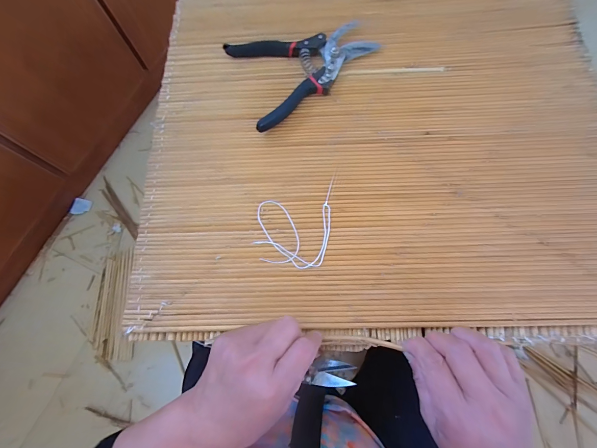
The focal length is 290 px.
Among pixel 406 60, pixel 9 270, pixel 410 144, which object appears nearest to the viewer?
pixel 410 144

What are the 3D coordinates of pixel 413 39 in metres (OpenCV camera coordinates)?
(0.152, -0.245, 0.386)

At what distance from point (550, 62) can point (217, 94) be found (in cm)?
41.8

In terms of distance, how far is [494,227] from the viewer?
0.982 feet

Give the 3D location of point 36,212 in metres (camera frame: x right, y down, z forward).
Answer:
(-0.639, -0.029, 0.708)

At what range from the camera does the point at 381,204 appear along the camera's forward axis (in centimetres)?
32.4

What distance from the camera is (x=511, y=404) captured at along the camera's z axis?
20.7 cm

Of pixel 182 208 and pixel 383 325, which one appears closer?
pixel 383 325

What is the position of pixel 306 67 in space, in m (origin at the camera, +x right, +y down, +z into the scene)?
(0.011, -0.200, 0.371)

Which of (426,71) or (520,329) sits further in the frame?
(426,71)

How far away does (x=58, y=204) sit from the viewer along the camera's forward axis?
0.764 metres

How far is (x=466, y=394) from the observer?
0.699ft

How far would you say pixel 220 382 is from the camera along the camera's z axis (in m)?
0.233

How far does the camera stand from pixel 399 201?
323mm

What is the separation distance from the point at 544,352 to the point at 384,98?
0.691m

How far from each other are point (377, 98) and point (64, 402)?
0.888 metres

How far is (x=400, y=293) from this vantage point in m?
0.286

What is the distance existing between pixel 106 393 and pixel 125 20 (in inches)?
36.40

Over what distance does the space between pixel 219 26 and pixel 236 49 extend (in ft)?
0.216

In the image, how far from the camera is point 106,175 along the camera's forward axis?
33.32 inches

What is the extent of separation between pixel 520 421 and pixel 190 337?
0.281m

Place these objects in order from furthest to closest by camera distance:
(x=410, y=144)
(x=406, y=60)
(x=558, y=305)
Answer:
(x=406, y=60)
(x=410, y=144)
(x=558, y=305)

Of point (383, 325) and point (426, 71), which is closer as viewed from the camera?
point (383, 325)
